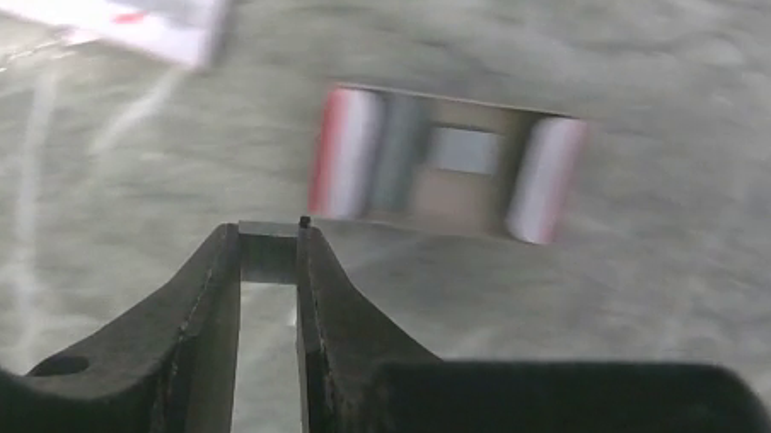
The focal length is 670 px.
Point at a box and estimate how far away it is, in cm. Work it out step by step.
Pixel: (422, 161)
Edges: (436, 233), (457, 98)
Apparent span = √((457 − 436)² + (233 − 98)²) = 137 px
Actual span ≈ 4.1 cm
Depth = focal length × actual span ÷ apparent span = 670 × 4.1 ÷ 137 = 20.1 cm
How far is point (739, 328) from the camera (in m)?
0.217
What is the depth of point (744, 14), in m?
0.186
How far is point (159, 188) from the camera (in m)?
0.194
